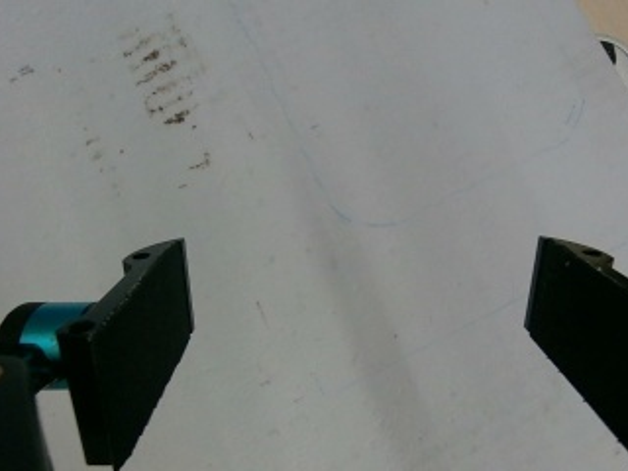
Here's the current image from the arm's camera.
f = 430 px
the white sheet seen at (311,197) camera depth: 0.259m
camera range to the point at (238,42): 0.272m
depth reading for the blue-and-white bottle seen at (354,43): Not in view
